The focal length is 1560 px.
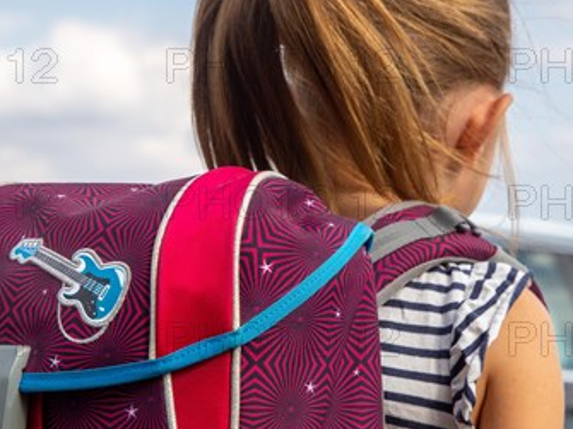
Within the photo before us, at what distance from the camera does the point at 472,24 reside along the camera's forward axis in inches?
85.7

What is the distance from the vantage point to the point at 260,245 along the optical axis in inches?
68.7

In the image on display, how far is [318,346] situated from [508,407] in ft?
0.80

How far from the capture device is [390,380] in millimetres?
1882

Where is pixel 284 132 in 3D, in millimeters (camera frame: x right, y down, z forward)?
(-2, -109, 2084)

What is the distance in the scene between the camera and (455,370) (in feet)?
6.06

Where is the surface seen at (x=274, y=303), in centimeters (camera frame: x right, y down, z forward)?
(-1, 10, 172)

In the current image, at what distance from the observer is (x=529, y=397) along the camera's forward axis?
1812mm

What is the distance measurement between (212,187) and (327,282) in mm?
177

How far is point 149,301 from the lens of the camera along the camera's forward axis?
173 centimetres

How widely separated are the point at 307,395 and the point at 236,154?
1.71 feet

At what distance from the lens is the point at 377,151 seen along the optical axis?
2008 millimetres

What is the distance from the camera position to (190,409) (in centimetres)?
169

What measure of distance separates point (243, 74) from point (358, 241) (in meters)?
0.41

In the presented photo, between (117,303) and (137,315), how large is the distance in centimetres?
3

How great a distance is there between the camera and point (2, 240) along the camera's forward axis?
73.4 inches

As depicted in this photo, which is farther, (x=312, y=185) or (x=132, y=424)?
(x=312, y=185)

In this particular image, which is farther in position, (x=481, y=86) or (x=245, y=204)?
(x=481, y=86)

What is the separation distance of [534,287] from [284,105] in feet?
1.37

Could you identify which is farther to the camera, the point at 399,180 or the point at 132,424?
the point at 399,180

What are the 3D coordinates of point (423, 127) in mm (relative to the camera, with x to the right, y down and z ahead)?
(181, -115, 2063)
